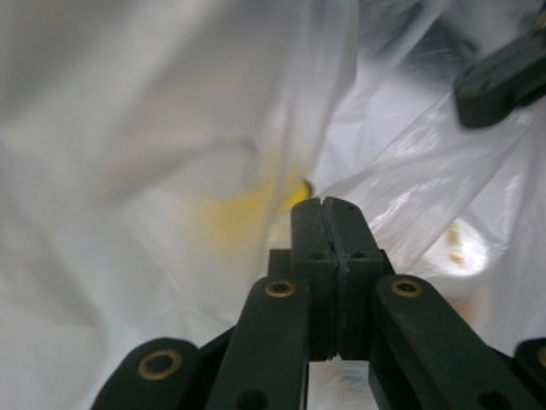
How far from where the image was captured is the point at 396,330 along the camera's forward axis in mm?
61

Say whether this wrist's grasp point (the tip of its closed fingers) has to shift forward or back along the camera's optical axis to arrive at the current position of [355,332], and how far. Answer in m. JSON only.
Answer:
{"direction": "back", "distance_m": 0.034}

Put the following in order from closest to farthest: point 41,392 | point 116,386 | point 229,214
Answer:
point 116,386 < point 41,392 < point 229,214

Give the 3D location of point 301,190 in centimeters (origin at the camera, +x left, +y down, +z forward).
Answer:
(-2.9, -1.5, 37.8)

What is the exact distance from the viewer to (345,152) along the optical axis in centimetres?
40.8

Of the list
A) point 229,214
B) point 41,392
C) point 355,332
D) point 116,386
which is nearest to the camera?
point 116,386

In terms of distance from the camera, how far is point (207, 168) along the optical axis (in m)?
0.381

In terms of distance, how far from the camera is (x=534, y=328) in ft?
1.015

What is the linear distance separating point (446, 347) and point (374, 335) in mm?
22

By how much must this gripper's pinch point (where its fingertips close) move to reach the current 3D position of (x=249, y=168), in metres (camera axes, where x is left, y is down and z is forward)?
(0.037, -0.046, 0.274)

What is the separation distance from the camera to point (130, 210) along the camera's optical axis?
1.124ft

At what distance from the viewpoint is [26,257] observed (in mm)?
300

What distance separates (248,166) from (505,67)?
269mm

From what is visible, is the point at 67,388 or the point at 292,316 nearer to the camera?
the point at 292,316

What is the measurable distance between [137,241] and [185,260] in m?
0.046

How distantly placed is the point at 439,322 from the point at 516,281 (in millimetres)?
342

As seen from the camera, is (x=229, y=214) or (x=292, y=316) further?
(x=229, y=214)

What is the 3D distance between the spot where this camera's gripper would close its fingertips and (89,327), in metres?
0.231

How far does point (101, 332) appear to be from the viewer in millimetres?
271

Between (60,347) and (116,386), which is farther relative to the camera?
(60,347)

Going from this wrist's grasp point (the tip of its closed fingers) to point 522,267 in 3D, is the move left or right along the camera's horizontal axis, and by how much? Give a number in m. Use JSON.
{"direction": "right", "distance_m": 0.224}

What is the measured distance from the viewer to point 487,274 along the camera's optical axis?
33.6 cm

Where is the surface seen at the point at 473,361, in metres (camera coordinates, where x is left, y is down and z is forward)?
(-0.029, 0.022, 0.051)

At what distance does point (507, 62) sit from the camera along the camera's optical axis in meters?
0.149

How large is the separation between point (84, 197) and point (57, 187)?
26 mm

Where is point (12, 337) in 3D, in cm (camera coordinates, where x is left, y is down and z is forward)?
(18.0, 9.2, 26.2)

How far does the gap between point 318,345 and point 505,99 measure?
13.4 cm
